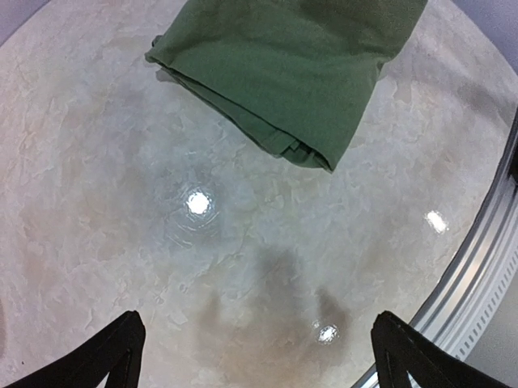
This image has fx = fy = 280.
Q: If I'm the end effector, what's the offset to the green cloth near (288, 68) from my fingertips?
[A] left: 1.2 inches / down: 3.5 inches / forward: 9.0 inches
[B] left: 1.2 inches / up: 3.5 inches / forward: 9.0 inches
[C] right: 1.2 inches / down: 3.5 inches / forward: 9.0 inches
[D] right: 1.2 inches / up: 3.5 inches / forward: 9.0 inches
A: D
